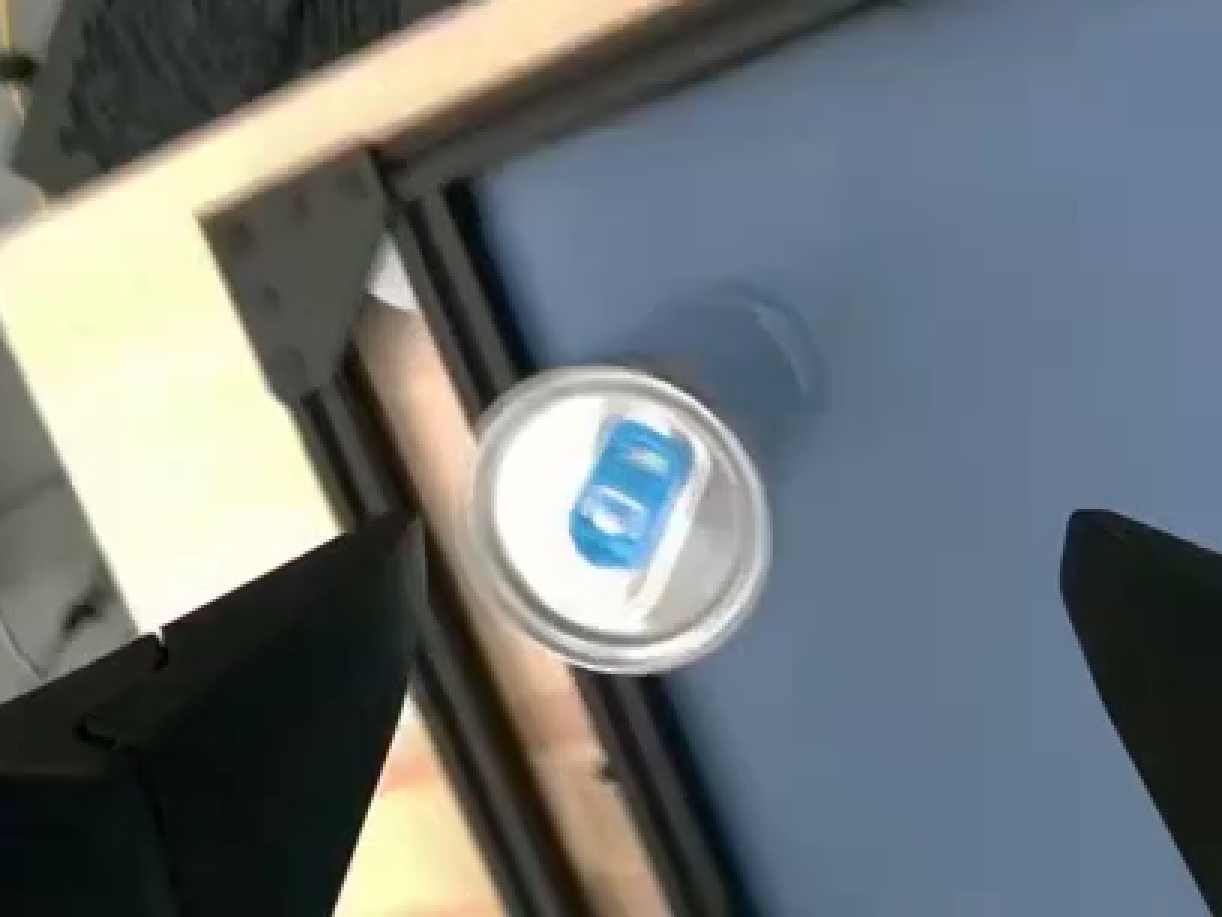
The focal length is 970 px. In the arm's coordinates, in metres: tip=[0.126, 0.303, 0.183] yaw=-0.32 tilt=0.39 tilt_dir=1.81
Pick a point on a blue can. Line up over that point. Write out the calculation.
Blue can: pixel (621, 510)
Going straight down, the gripper lands at: (823, 438)
Error right in the image ≈ -0.028 m
Error up in the image ≈ -0.003 m
Image right, in the arm's axes = (cos(yaw), sin(yaw)) = (cos(-0.32), sin(-0.32)) = (0.949, -0.315)
Image up, in the arm's axes = (-sin(yaw), cos(yaw)) = (0.315, 0.949)
Move = error right * image right + error up * image up = -0.028 * (0.949, -0.315) + (-0.003) * (0.315, 0.949) = (-0.028, 0.006) m
Goal = tip + move = (0.126, 0.303) + (-0.028, 0.006) = (0.098, 0.309) m
Length of the move = sqrt((-0.028)^2 + 0.006^2) = 0.029 m
Lined up to begin with (within 0.02 m)? 0.029 >= 0.02, so no
